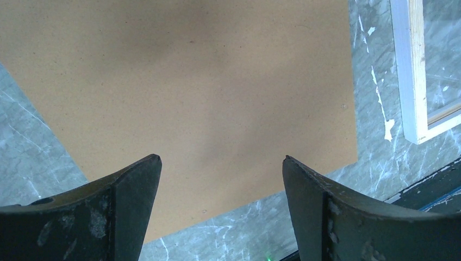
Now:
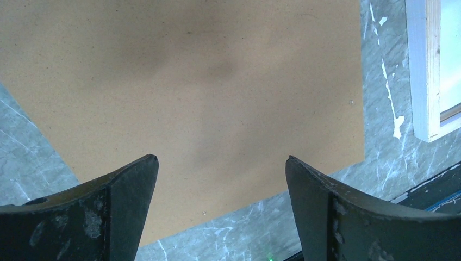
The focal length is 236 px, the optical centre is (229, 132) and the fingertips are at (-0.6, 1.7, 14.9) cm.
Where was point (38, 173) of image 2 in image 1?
[49, 172]
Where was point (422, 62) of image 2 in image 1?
[409, 68]
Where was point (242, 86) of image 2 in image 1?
[240, 91]
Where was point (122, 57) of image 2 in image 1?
[130, 64]
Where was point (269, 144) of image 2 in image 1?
[266, 146]
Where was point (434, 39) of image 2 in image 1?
[418, 48]
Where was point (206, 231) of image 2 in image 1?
[206, 229]
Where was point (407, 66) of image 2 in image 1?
[396, 72]
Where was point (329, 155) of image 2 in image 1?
[323, 156]
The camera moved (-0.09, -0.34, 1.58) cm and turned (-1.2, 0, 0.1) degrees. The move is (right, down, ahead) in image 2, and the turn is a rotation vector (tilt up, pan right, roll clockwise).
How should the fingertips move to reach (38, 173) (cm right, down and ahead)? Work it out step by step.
Same point in image 1: (49, 172)
Lens distortion: small, but the shift is too small to rely on once the turn is undone
Depth by eye: about 22.2 cm
Right of the camera: about -18.3 cm
Down from the camera: about 4.0 cm
From the fingertips = (right, down, depth) - fingertips = (-18.3, 4.0, 22.2) - (-0.6, 1.7, 14.9) = (-17.7, 2.3, 7.3) cm
Is that point where the fingertips would close? no
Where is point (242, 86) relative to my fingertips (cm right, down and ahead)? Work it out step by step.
Same point in image 1: (240, 91)
Lens distortion: small
Without the rotation = (240, 91) rotated by (1.2, 0, -0.1) degrees = (240, 86)
Disparity in x = 240 - 242 = -2 px, too small to triangulate
Depth by eye: about 22.5 cm
Right of the camera = (x - centre x) * depth / focal length = (242 - 229) * 22.5 / 236 = 1.2 cm
Down from the camera = (y - centre y) * depth / focal length = (86 - 132) * 22.5 / 236 = -4.4 cm
From the fingertips = (right, down, depth) - fingertips = (1.2, -4.4, 22.5) - (-0.6, 1.7, 14.9) = (1.8, -6.1, 7.6) cm
Is that point where the fingertips would close? no
